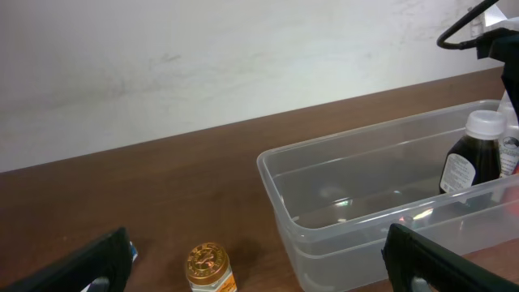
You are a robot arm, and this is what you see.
Tell me the x, y, z offset in centimetres from the gripper's fingertips to the white bottle, along camera axes x forward, y left, z up.
17.9, -25.9, 3.8
Along the camera's axes (x forward, y left, z up), how many centimetres is the jar from the gripper's fingertips in x, in y, and in z? Make each value positive if it lies on that axis's positive side of the fingertips.
13.1, 4.3, -7.8
